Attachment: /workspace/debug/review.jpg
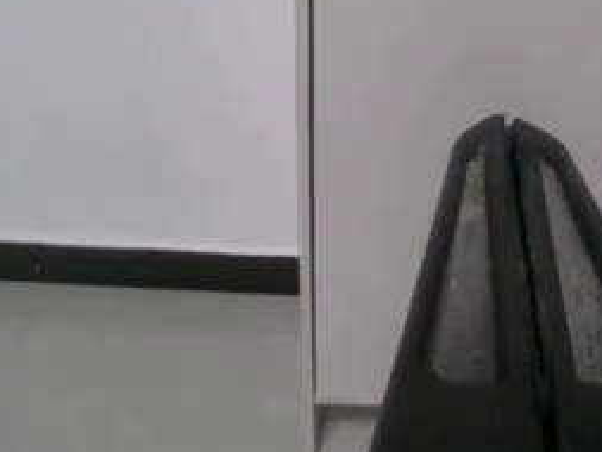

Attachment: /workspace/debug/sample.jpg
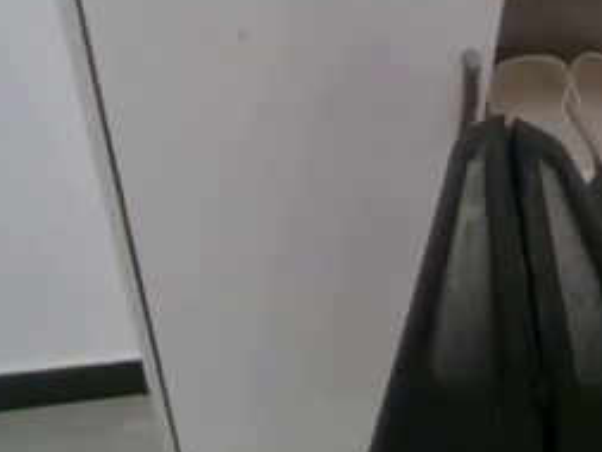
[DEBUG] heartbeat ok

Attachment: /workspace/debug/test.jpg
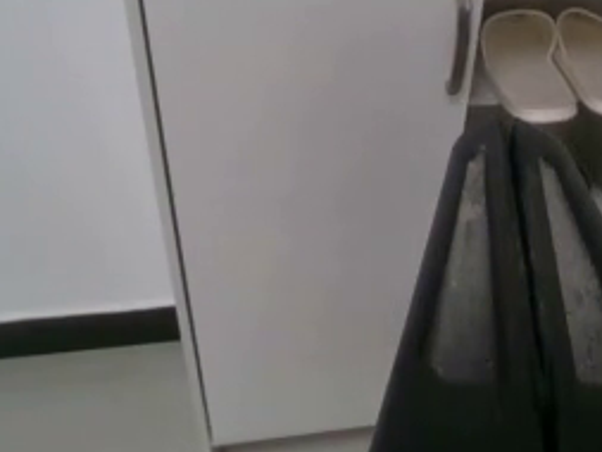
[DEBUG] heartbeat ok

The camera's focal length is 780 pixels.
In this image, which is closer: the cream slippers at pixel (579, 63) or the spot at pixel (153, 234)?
The cream slippers at pixel (579, 63), I think.
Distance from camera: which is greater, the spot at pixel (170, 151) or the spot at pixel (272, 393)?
The more distant is the spot at pixel (272, 393).
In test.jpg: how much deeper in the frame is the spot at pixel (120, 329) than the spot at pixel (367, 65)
It's 62.5cm farther away.
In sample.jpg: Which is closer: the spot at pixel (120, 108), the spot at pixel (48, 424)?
That's the spot at pixel (120, 108).
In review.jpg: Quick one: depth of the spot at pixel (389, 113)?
Close to 58.0cm.
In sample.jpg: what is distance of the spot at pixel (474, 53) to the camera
I'd estimate 49.4cm.
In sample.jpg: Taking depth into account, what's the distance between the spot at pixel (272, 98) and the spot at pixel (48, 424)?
About 82.4cm.
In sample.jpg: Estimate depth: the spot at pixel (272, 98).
The depth is 50.3cm.
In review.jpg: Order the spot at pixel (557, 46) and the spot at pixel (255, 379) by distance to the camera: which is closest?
Going with the spot at pixel (557, 46).
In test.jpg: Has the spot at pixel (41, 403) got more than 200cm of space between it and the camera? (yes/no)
no
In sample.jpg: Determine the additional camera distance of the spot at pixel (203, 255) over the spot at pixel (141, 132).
About 8.5cm.
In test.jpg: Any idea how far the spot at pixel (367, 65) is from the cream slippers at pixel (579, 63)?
I get 28.1cm.
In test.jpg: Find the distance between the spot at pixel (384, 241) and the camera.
Somewhere near 75.1cm.
